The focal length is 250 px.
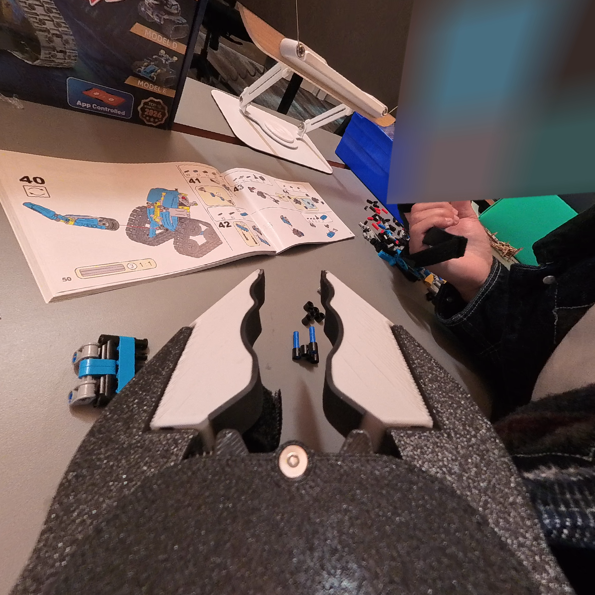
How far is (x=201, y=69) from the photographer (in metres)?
1.93

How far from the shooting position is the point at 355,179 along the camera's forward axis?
1.955 ft

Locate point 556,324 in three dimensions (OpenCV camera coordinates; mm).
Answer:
(292, 30, 287)

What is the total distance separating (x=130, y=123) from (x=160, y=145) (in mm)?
38

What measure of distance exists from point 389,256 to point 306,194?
0.554 feet

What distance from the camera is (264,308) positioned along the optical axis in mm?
228

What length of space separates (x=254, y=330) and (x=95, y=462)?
6.2 cm

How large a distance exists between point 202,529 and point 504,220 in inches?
63.51

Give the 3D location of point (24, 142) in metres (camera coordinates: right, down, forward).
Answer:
(-0.211, -0.119, 0.194)

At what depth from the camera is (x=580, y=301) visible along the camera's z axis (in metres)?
0.28

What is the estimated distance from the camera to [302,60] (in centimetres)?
30.6

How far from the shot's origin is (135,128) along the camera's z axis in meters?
0.28

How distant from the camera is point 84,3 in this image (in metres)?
0.19

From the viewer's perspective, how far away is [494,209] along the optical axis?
1245mm

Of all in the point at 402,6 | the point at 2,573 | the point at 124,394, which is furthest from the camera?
the point at 402,6

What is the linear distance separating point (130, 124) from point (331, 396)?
0.35 metres

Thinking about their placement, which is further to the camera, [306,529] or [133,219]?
[133,219]

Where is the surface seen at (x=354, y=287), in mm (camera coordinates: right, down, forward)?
(72, -13, 325)

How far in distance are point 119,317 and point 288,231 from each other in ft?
0.63

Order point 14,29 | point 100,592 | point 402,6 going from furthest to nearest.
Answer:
1. point 402,6
2. point 14,29
3. point 100,592

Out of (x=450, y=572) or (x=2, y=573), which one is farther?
(x=2, y=573)

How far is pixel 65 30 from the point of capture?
195 millimetres
